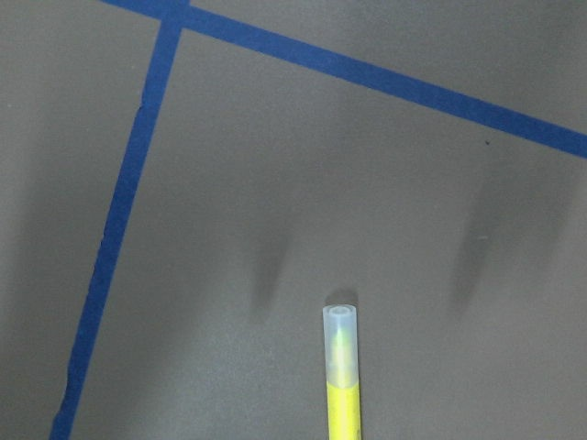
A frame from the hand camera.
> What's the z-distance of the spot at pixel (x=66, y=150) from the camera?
7.9 inches
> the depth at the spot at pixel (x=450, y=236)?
7.9 inches
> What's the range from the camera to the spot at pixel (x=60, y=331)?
8.3 inches
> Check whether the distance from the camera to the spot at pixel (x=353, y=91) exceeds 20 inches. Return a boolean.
false
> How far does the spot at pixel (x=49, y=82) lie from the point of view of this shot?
7.7 inches
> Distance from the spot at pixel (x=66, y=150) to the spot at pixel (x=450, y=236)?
7.3 inches
